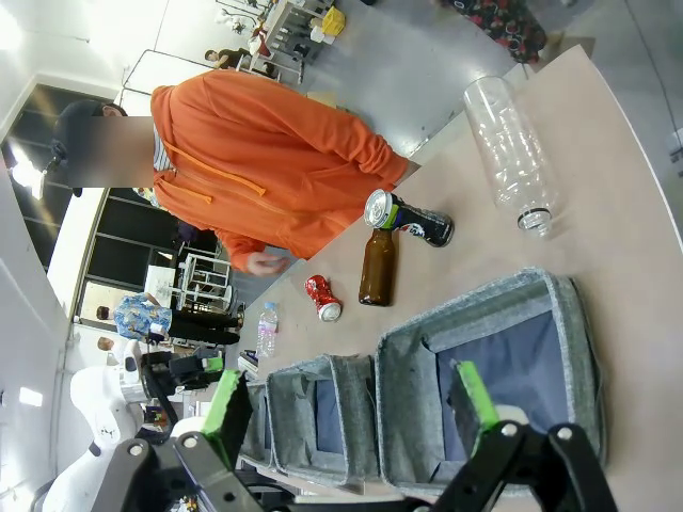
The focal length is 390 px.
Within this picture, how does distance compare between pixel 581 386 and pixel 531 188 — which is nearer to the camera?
pixel 581 386

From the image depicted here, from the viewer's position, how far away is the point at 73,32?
12.296 feet

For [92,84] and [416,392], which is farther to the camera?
[92,84]

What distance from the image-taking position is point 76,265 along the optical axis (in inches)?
196.91

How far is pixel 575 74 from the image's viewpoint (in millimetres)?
397

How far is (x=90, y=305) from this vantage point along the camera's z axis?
511.5cm

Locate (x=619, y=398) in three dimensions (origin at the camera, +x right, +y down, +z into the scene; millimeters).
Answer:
(279, 134, 296)

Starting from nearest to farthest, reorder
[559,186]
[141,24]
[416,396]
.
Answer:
[559,186] → [416,396] → [141,24]

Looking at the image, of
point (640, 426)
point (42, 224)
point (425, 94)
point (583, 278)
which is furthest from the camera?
point (42, 224)

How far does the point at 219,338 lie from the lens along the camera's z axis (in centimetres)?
497.2

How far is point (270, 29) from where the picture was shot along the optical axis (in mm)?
4295

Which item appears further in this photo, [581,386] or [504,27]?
[504,27]

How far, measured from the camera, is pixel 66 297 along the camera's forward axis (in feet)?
15.854

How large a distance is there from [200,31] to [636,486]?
587.2 cm

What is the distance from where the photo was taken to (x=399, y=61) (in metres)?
2.672

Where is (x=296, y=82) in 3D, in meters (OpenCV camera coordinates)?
(-0.665, -2.649, 5.101)

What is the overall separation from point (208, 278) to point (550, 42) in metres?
5.619

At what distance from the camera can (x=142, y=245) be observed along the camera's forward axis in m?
5.830

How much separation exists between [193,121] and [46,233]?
5.637 m

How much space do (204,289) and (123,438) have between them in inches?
215.13

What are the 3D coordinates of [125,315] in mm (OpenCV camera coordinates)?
(-2599, 599, 4070)

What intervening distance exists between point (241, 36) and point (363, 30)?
216.6cm

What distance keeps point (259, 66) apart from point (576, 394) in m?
5.736
